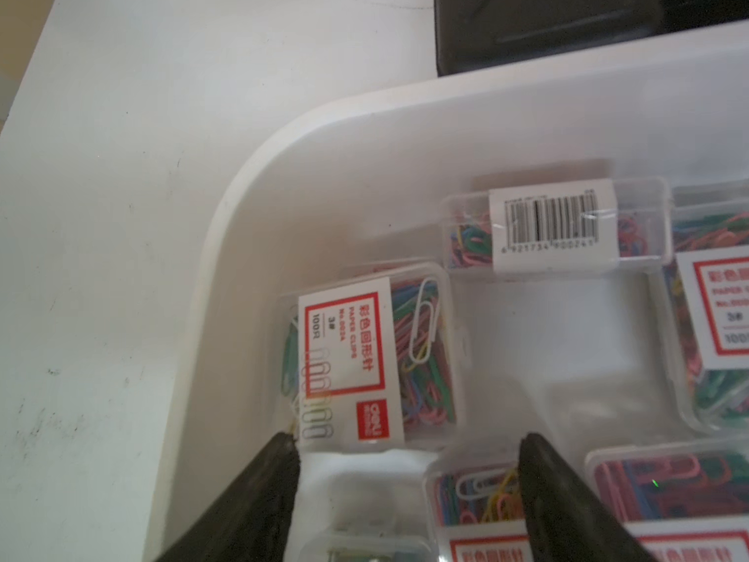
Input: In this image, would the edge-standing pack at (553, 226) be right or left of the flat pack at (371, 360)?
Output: right
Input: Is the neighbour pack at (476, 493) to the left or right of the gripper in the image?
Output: right
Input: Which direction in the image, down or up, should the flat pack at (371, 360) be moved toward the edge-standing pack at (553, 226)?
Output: up
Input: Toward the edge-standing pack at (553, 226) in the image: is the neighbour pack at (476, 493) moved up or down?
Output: up
